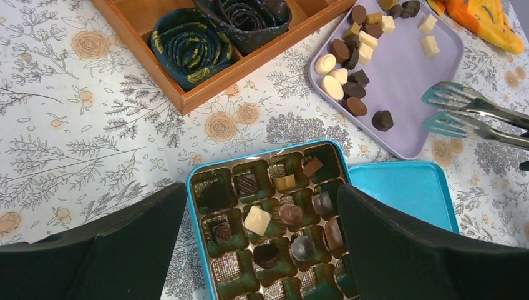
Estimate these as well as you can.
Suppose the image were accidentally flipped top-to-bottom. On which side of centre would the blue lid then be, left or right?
Right
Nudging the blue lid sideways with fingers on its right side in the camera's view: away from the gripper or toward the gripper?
Toward the gripper
